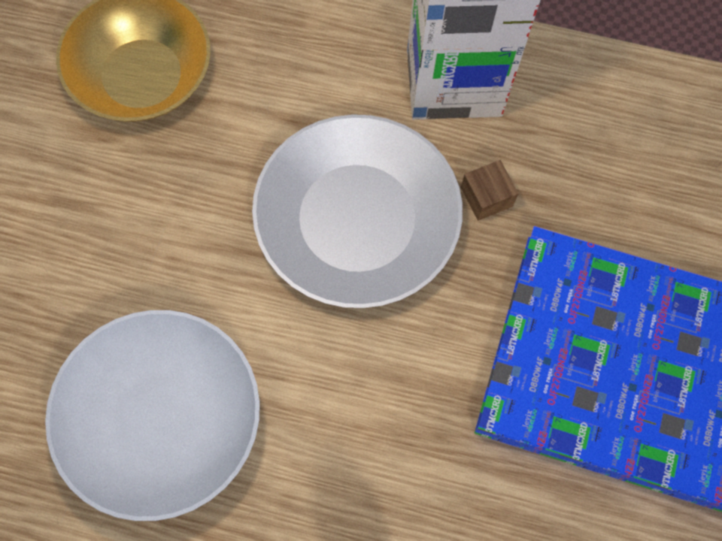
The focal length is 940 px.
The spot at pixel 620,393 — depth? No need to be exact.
698 mm

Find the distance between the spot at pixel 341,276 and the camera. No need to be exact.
741 mm

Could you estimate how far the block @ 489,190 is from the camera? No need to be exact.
748 mm

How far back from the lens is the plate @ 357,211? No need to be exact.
764 mm

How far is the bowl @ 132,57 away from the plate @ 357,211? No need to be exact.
241 mm

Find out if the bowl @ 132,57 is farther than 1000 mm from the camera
no

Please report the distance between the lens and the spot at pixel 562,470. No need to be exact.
701 mm

